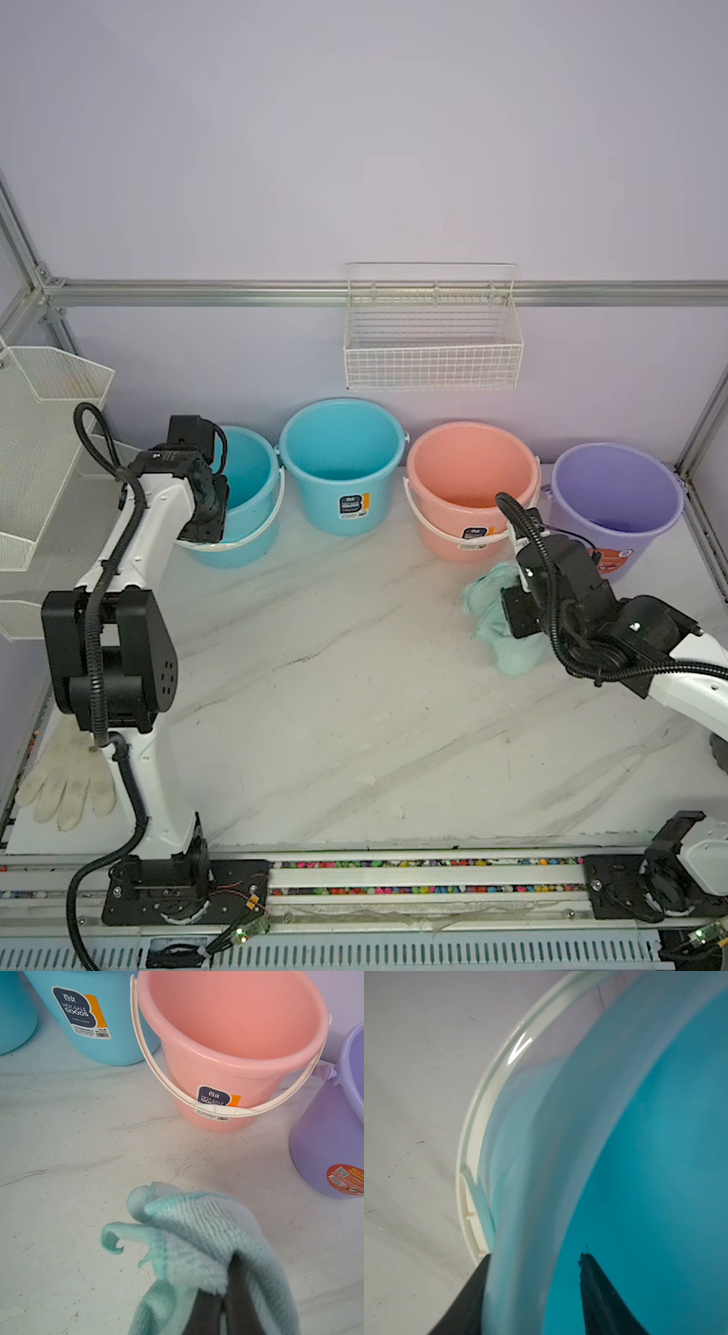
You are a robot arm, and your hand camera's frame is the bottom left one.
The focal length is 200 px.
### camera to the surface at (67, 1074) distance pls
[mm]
It's about 415 millimeters away.

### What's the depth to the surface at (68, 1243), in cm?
Around 30.7 centimeters.

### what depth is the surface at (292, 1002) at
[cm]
I'd say 25.0 centimeters.

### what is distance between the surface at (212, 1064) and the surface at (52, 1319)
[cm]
About 32.6 centimeters.

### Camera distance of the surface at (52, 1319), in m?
The surface at (52, 1319) sits about 0.277 meters away.

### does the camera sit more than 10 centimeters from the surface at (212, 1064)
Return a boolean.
true

